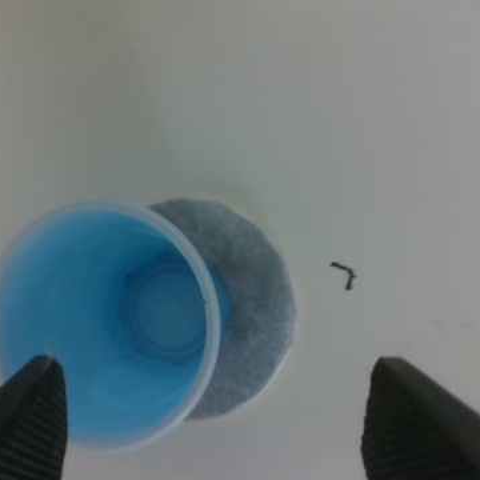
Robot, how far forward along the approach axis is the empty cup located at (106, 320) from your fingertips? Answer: Along the gripper's pointing direction, the empty cup located at (106, 320) lies ahead of the fingertips by 12.2 cm.
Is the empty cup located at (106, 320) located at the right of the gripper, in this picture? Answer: No.
